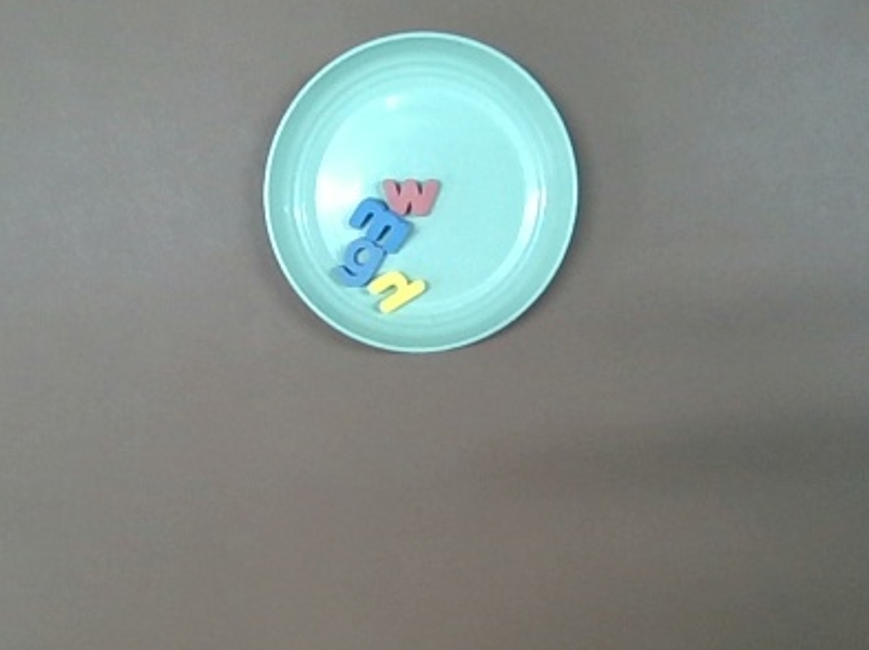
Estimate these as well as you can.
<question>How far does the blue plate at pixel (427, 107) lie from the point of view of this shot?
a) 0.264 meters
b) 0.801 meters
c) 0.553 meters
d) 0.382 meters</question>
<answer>c</answer>
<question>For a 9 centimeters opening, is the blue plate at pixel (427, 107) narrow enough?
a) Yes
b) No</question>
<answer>b</answer>
